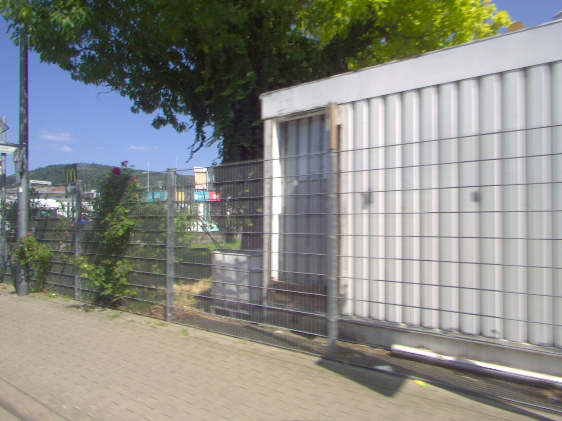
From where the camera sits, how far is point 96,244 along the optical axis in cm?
623

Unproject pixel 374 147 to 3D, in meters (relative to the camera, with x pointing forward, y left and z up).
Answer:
(3.77, -1.03, 0.67)

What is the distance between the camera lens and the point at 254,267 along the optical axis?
4793 mm

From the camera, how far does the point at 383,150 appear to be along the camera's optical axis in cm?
372

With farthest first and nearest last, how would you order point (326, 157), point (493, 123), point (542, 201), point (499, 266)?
point (326, 157) → point (493, 123) → point (542, 201) → point (499, 266)

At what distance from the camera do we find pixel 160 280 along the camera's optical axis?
750 centimetres

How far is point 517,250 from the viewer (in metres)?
2.98

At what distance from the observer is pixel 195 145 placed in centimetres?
755

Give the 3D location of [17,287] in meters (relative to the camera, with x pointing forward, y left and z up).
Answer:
(7.45, 5.49, -1.56)

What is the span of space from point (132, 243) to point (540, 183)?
579 centimetres

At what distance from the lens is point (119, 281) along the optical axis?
5.65 metres

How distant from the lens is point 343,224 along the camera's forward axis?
3973mm

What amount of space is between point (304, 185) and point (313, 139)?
1.96 ft

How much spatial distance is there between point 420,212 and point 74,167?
14.6m

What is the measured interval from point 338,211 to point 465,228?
4.07 ft

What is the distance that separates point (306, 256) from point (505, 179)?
2.32 metres

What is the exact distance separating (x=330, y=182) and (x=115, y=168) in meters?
3.68

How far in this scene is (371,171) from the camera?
3283 millimetres

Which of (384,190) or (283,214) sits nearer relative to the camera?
(384,190)

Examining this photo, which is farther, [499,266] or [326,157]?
[326,157]

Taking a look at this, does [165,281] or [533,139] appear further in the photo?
[165,281]

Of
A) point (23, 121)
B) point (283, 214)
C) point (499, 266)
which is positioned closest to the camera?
point (499, 266)

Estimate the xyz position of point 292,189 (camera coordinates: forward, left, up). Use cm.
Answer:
(447, -15, 26)
